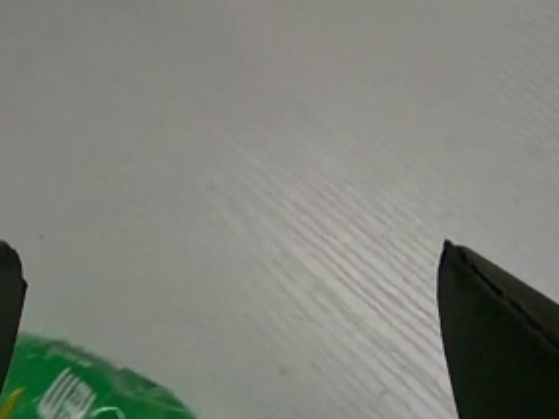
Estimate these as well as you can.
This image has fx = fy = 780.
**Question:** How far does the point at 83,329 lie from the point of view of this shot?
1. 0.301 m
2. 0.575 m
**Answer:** 1.

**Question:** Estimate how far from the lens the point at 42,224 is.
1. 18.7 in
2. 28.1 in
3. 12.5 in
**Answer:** 3.

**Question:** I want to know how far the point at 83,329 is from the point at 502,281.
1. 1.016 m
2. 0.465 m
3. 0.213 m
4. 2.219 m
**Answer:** 3.

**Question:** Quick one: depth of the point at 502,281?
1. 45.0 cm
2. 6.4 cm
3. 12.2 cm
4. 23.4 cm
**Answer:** 3.

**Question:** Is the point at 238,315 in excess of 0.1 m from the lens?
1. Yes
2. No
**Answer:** 1.

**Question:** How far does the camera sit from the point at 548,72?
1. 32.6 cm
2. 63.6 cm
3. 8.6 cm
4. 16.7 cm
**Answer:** 1.

